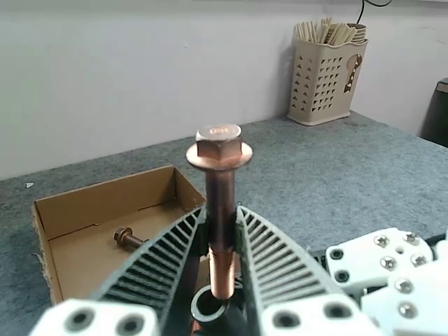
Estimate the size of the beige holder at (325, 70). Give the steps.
Physical span ≈ 15.8 cm
Opposite edges: (322, 123), (331, 45)
Apparent span = √((331 − 322)² + (123 − 45)²) = 79 px
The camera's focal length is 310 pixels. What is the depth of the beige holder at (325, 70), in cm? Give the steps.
Distance = focal length × physical span ÷ apparent span = 310 × 15.8 ÷ 79 = 62.0 cm
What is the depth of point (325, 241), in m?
0.36
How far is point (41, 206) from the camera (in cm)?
31.7
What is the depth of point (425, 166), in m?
0.53
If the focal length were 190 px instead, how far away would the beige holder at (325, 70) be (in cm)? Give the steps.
Distance = focal length × physical span ÷ apparent span = 190 × 15.8 ÷ 79 = 38.0 cm
